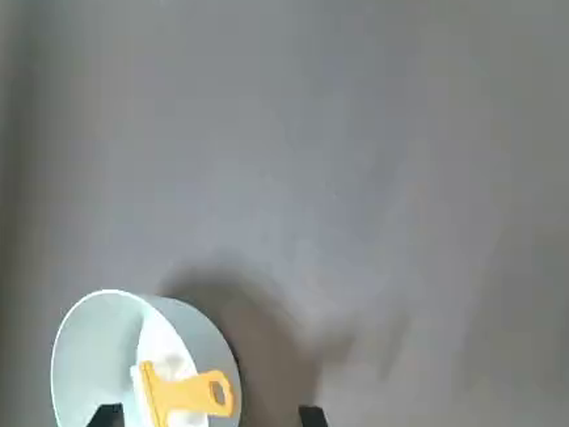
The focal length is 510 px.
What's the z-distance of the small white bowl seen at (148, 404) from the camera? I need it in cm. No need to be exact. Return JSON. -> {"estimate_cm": 27}
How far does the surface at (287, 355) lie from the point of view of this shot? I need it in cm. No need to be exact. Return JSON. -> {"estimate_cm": 25}
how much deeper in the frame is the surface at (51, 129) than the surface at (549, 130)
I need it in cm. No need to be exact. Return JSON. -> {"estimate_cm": 15}
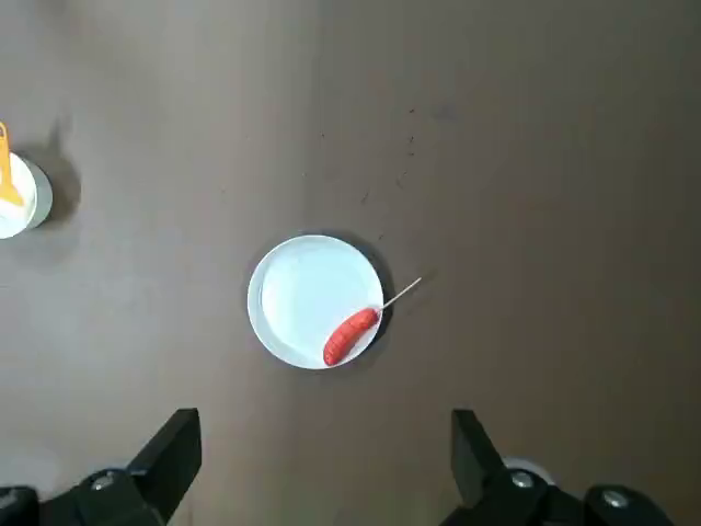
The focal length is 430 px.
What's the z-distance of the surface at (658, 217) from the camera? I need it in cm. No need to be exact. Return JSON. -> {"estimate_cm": 57}
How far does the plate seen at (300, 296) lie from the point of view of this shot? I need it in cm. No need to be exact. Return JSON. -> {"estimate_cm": 59}
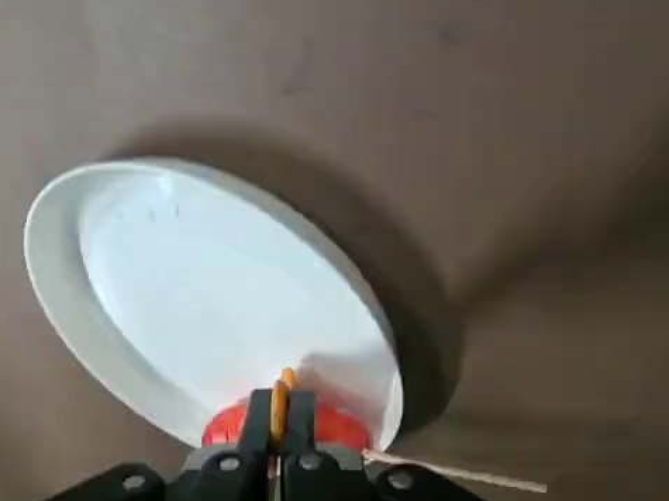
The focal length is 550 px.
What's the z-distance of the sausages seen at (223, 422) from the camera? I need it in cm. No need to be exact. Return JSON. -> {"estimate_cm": 24}
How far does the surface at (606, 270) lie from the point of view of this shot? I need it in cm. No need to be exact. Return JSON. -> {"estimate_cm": 17}
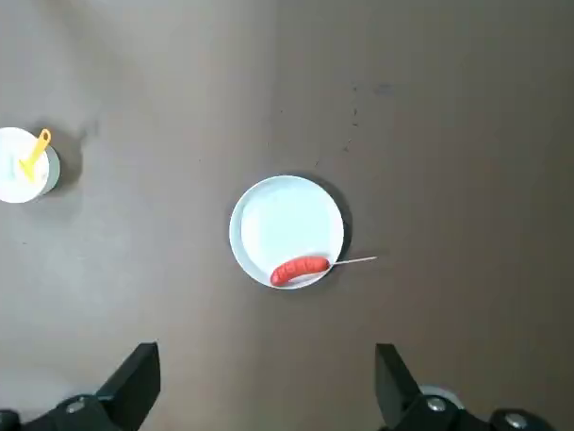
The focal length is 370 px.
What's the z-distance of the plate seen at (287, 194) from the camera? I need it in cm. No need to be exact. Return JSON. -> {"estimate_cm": 60}
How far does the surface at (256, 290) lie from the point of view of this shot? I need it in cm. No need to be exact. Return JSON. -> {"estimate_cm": 62}
